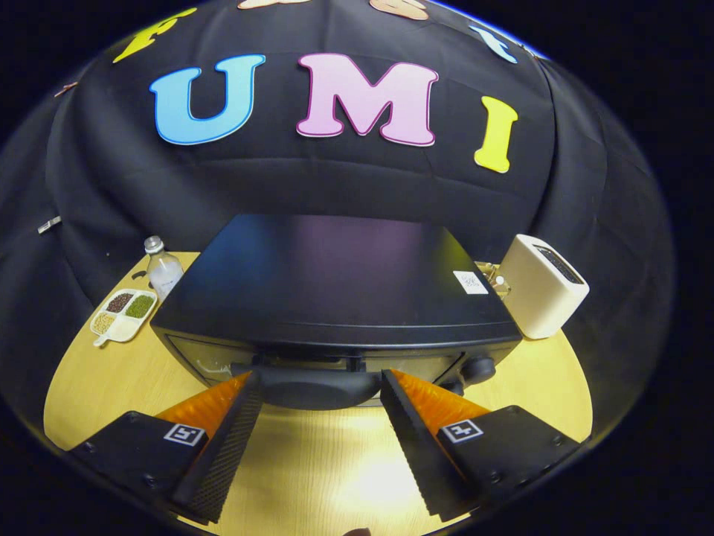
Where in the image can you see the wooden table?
(120, 372)

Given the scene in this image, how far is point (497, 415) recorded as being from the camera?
2.73 inches

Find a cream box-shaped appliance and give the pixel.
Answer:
[543, 285]

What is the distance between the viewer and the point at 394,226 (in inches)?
12.40

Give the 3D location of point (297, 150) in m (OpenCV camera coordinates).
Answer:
(-0.133, -0.335, 0.522)

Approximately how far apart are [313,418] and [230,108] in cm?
73.7

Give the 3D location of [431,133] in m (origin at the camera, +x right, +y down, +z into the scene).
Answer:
(0.212, -0.405, 0.533)

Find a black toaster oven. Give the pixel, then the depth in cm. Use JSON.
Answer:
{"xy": [333, 279], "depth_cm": 20.7}

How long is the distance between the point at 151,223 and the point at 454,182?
91.1 centimetres

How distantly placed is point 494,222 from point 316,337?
0.809m

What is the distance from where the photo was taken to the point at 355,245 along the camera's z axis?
0.260m

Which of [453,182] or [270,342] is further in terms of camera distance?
[453,182]

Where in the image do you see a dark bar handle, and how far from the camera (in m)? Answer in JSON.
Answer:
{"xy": [320, 386], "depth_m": 0.134}

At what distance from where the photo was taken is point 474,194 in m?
0.661

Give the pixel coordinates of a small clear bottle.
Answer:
[163,269]

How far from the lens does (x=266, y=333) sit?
150 millimetres

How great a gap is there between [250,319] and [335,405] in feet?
0.305

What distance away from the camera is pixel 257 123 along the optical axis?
17.92 inches

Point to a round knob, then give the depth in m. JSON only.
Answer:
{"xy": [478, 369], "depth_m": 0.181}

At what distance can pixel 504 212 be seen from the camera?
0.716 m

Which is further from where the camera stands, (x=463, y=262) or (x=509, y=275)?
(x=509, y=275)

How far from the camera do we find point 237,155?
496 millimetres

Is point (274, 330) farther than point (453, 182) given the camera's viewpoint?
No
